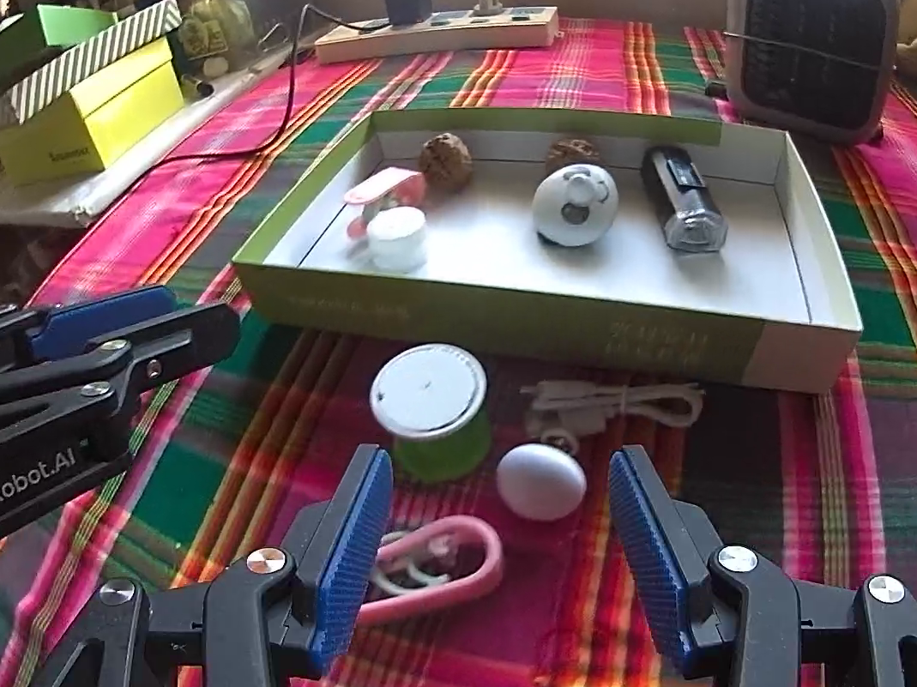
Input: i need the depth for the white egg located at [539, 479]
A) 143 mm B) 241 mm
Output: A
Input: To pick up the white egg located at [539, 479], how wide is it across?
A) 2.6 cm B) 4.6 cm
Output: A
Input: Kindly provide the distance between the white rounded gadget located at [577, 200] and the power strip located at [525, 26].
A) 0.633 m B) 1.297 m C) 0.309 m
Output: C
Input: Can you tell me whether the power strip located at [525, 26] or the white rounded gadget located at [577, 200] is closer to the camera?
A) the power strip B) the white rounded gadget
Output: B
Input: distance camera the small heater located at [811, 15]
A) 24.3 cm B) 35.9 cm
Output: A
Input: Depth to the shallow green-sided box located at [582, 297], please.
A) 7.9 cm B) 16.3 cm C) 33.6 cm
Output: B
